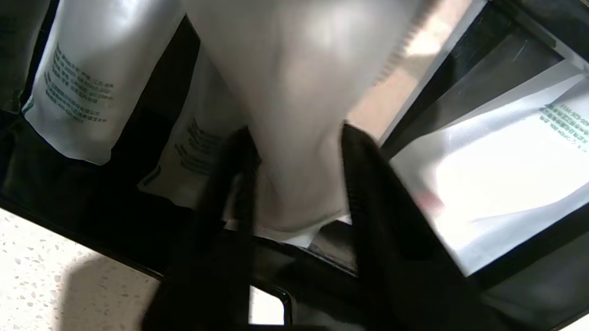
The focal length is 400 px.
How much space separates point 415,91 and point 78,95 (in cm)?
10.6

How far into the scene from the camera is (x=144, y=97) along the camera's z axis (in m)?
0.131

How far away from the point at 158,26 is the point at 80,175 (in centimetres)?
6.0

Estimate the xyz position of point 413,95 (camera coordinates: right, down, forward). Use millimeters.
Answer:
(39, -23, 132)

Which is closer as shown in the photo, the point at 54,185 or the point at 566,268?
the point at 54,185

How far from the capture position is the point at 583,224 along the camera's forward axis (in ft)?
0.505

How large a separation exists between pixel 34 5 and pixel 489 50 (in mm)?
143

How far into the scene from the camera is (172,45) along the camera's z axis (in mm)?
119

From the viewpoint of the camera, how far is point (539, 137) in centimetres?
13.4

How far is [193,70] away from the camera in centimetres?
12.5

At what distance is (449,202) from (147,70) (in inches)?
4.55

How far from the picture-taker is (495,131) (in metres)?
0.137

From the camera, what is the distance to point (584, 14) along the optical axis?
73 millimetres

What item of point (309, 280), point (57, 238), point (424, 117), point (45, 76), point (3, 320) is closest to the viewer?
point (45, 76)

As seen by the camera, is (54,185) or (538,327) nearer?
(54,185)

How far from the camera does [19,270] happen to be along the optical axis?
19.9 cm

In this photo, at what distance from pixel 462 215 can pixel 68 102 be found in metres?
0.143

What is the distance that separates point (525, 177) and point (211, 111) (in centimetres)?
10.9

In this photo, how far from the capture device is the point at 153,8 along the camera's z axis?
0.357 ft

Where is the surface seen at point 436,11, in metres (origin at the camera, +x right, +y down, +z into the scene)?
(0.041, -0.045, 0.117)

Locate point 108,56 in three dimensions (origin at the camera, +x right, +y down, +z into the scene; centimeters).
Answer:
(-5.5, -3.2, 11.2)

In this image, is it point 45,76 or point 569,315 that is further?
point 569,315

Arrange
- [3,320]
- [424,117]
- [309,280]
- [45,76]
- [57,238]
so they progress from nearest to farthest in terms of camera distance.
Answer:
[45,76] < [424,117] < [309,280] < [57,238] < [3,320]
